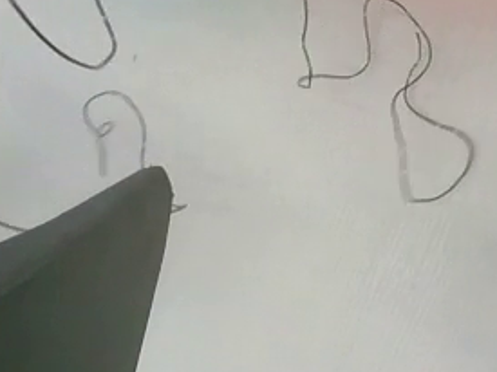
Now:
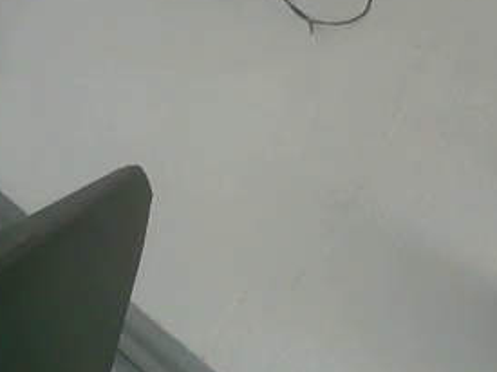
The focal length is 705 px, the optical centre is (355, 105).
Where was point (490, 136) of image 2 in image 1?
[447, 300]
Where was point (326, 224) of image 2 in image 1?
out of view
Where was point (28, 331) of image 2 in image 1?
on the gripper
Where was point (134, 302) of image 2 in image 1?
out of view
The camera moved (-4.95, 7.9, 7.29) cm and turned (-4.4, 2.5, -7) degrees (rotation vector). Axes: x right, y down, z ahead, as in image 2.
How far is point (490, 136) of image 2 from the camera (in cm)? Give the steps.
Same point in image 1: (447, 300)
Lens distortion: small
With the camera's turn undone = (447, 300) rotated by (4.4, -2.5, 7) degrees = (394, 250)
Shift in y = 250 - 136 = 114 px
Pixels from centre = 250 - 105 = 145 px
Depth = (focal length · move down - pixels from centre · move ahead) / shift = (705 · 7.9 - 145 · 7.29) / 114 = (5569.5 - 1057.05) / 114 = 4512.45 / 114 = 39.6 cm
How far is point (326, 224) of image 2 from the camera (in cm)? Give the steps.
Same point in image 1: out of view, so can't triangulate
Estimated depth ≈ 41.0 cm
